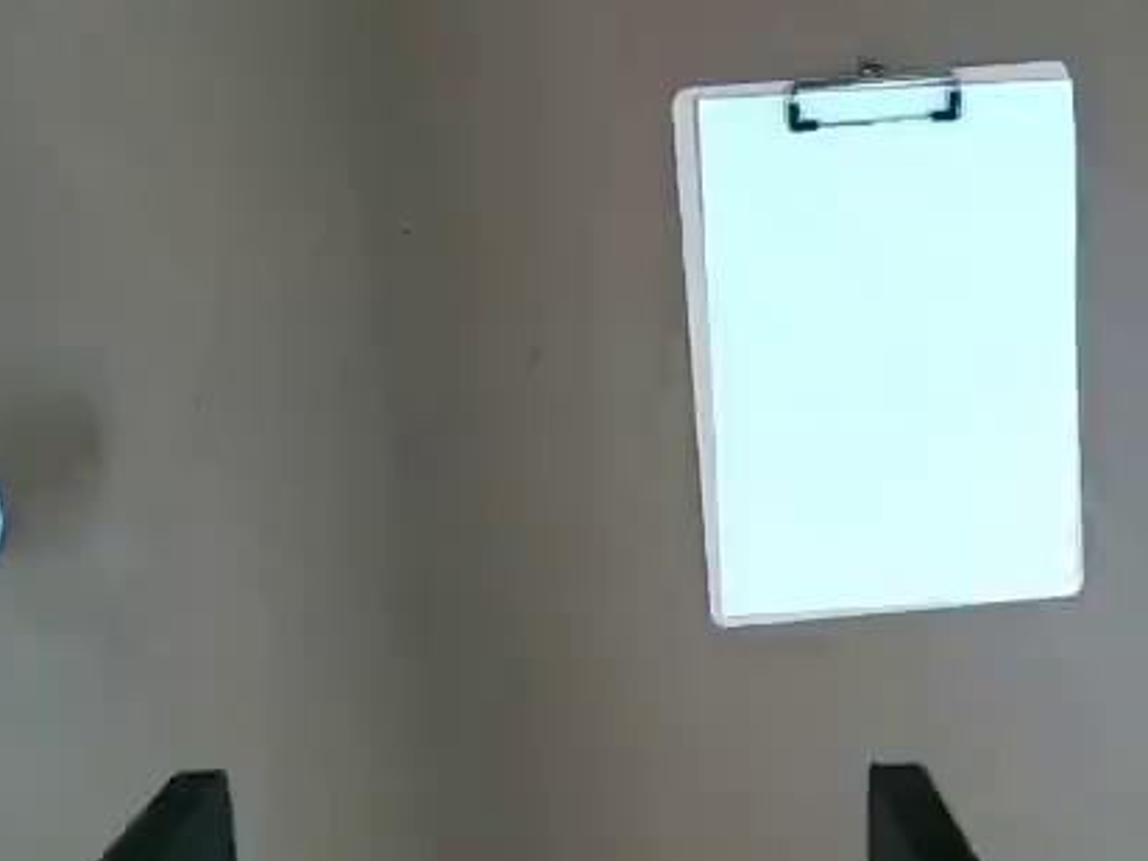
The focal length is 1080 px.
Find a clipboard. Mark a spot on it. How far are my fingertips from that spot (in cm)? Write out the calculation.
Where the fingertips would meet: pixel (560, 773), depth ≈ 15.6 cm
Clipboard: pixel (879, 215), depth ≈ 60.7 cm
Ahead = object depth - fingertip depth = 60.7 - 15.6 = 45.1 cm
Right of the fingertips ≈ 15.4 cm
Down from the fingertips ≈ -15.5 cm
Distance = √(ahead² + right² + down²) = √(45.1² + 15.4² + (-15.5)²) = 50.1 cm
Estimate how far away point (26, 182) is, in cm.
59.5
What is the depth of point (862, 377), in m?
0.618
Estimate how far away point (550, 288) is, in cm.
60.9
